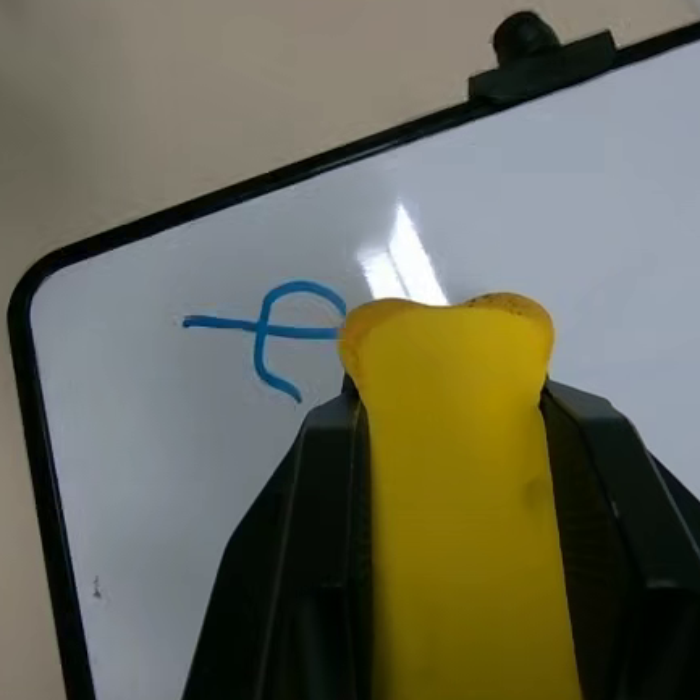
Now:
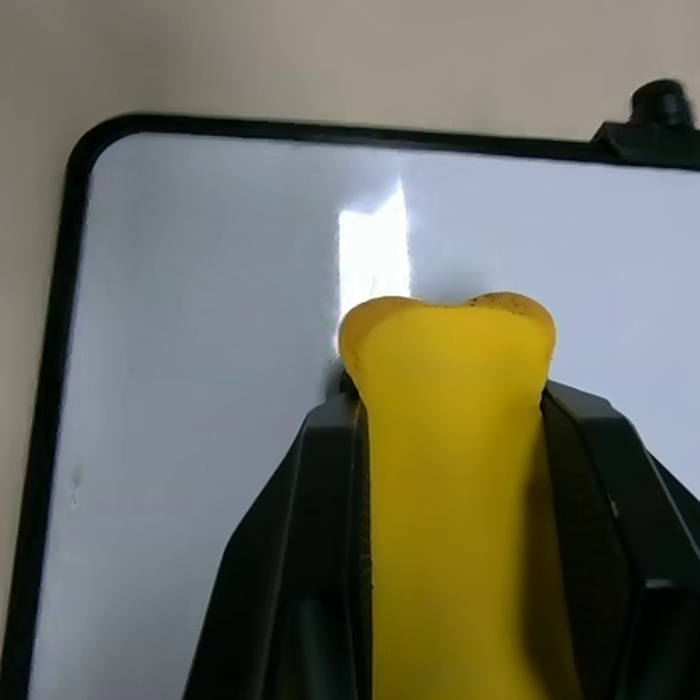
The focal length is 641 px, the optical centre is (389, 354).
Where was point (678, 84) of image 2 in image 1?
[529, 13]
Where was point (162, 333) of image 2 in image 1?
[131, 420]
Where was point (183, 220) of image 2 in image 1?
[119, 319]
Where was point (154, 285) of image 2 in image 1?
[112, 382]
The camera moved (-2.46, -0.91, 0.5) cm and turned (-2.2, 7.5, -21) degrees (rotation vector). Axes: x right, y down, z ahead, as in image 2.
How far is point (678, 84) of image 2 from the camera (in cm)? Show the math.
In image 1: (529, 13)
Lens distortion: small
With the camera's turn undone = (529, 13) rotated by (2.2, -7.5, 21) degrees = (562, 50)
Disparity in x = 562 - 678 = -116 px
Pixels from centre = 562 - 389 = 173 px
Depth = (focal length * move right - pixels from centre * move ahead) / disparity = (641 * (-2.46) - 173 * 0.5) / (-116) = (-1576.86 - 86.5) / (-116) = -1663.36 / (-116) = 14.3 cm
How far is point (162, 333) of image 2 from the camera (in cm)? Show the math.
In image 1: (131, 420)
Lens distortion: small
With the camera's turn undone = (131, 420) rotated by (2.2, -7.5, 21) degrees = (27, 280)
Disparity in x = 27 - 162 = -135 px
Pixels from centre = 27 - 389 = -362 px
Depth = (focal length * move right - pixels from centre * move ahead) / disparity = (641 * (-2.46) - (-362) * 0.5) / (-135) = (-1576.86 - (-181)) / (-135) = -1395.86 / (-135) = 10.3 cm
